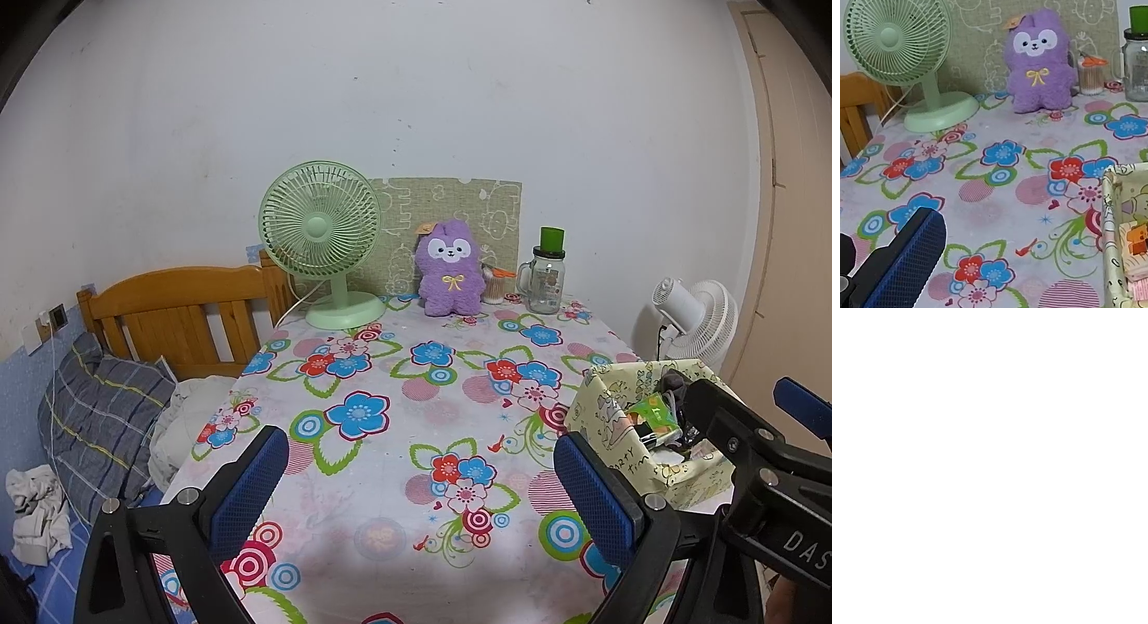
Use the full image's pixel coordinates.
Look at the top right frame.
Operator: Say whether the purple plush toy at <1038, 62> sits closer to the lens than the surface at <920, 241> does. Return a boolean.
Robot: False
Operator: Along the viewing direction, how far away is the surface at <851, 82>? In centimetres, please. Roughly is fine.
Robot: Approx. 85 cm.
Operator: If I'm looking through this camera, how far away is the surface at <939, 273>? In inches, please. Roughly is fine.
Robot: Approx. 14 in.
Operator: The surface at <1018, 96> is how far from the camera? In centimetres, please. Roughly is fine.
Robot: Approx. 67 cm.
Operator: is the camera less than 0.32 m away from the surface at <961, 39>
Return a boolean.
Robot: False
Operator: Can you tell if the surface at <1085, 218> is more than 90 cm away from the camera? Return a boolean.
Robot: False
